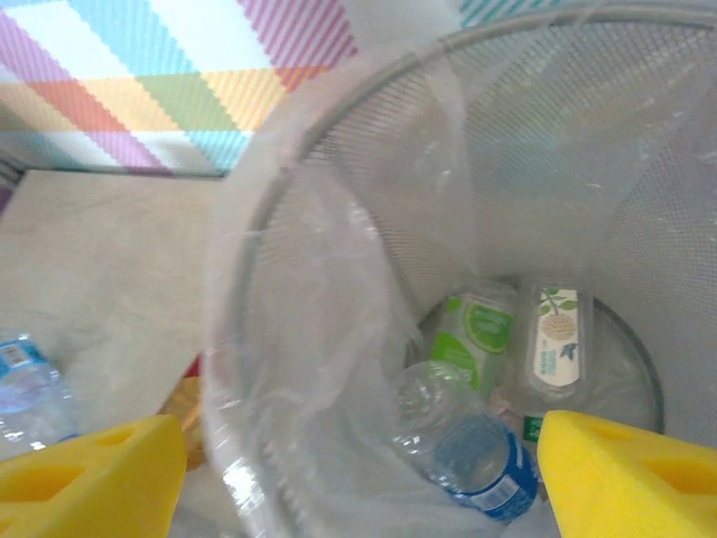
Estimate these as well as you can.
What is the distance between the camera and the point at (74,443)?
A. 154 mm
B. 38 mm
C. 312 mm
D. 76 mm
D
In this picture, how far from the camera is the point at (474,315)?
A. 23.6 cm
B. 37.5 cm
B
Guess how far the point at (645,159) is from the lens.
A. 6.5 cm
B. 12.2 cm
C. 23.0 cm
C
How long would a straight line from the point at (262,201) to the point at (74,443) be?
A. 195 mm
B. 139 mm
B
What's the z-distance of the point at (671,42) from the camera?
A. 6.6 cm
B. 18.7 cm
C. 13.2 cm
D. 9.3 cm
B
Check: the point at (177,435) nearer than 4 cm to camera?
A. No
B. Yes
A
